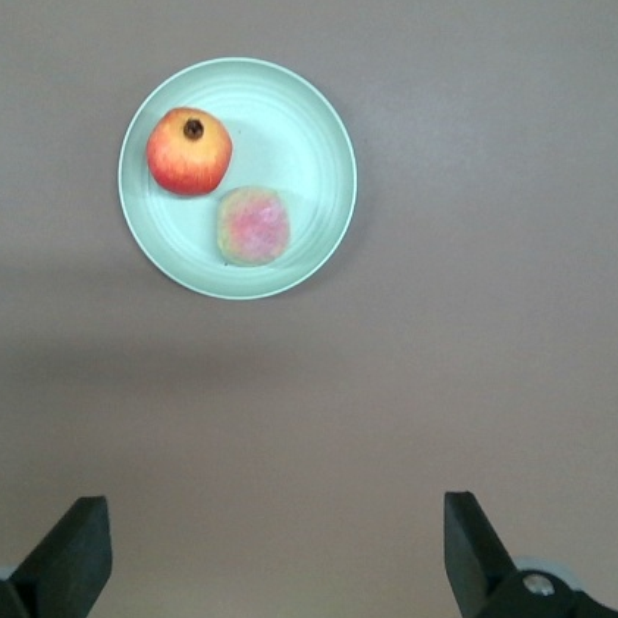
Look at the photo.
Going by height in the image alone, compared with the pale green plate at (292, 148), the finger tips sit lower.
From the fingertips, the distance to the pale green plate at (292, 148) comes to 437 millimeters.
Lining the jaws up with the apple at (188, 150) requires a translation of 91 millimeters left and 146 millimeters up.
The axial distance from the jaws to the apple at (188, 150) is 326 millimeters.
